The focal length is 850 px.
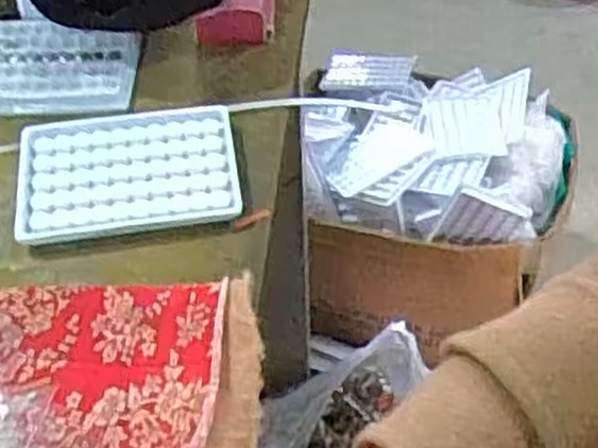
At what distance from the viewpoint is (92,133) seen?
53.1 cm

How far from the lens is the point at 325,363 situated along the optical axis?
3.857 ft

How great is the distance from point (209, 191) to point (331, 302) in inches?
25.95

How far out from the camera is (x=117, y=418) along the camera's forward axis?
396 millimetres

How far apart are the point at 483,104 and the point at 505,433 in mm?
880

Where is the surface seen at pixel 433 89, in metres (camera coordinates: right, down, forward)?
(0.181, -0.180, 1.141)

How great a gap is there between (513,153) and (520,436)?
2.663ft

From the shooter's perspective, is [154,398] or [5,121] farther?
[5,121]

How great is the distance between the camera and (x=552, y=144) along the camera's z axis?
1044 mm

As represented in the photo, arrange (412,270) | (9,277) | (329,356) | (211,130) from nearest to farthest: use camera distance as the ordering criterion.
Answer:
(9,277), (211,130), (412,270), (329,356)

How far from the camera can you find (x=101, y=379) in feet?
1.344

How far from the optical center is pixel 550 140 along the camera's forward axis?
104.2cm

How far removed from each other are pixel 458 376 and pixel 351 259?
2.594 ft

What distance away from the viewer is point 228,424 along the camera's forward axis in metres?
0.395

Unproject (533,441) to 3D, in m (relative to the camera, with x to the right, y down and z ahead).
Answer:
(0.075, 0.069, 0.267)

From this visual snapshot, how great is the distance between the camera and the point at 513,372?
0.277 metres

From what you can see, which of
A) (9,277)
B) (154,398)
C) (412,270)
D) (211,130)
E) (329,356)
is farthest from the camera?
(329,356)

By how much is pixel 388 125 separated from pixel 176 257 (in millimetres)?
658

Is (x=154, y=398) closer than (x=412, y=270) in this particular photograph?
Yes

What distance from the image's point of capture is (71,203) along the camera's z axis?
496 millimetres

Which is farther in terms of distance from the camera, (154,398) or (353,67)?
(353,67)

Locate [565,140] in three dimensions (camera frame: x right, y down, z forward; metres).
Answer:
(0.335, -0.105, 1.065)

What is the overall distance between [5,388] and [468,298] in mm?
734
